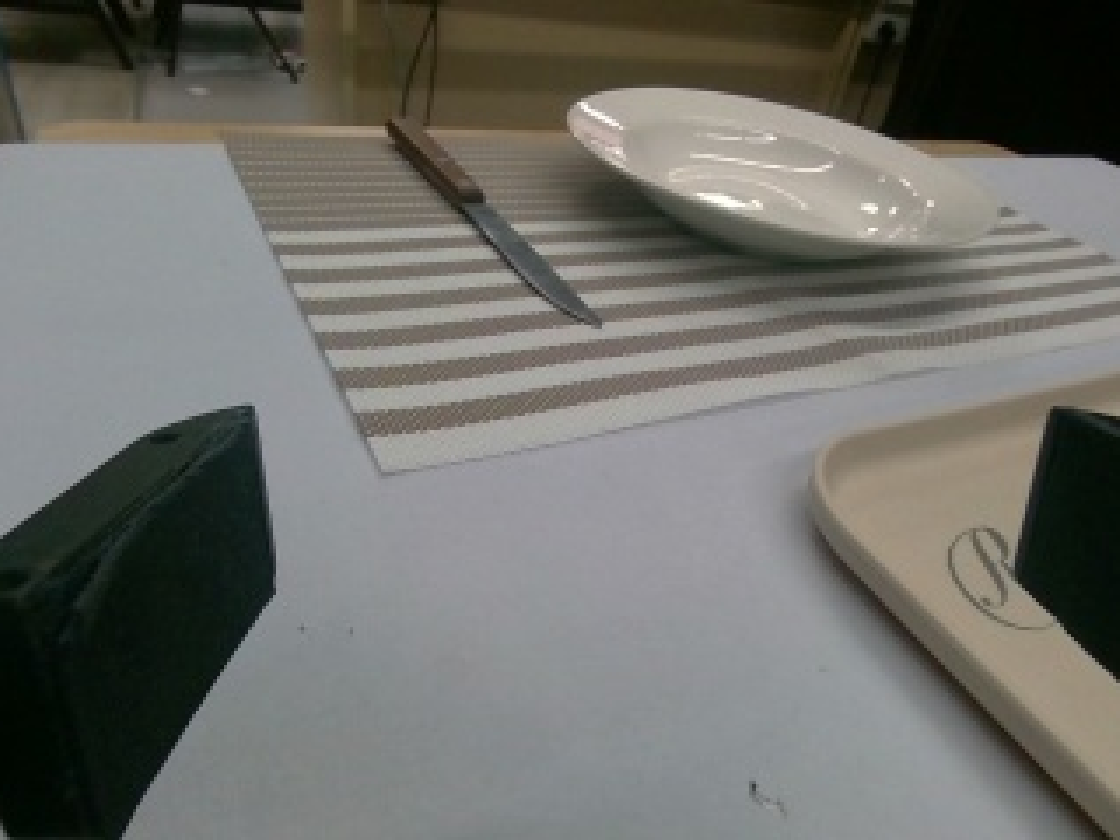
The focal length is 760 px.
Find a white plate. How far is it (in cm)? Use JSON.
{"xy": [792, 183], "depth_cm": 42.6}
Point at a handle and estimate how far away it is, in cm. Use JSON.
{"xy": [418, 145], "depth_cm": 38.3}
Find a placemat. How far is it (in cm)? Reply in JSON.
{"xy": [477, 376], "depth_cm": 23.9}
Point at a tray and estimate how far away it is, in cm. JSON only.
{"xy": [922, 481], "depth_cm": 22.5}
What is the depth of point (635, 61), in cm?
169.4
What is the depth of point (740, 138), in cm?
44.5
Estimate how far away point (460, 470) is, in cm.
20.3
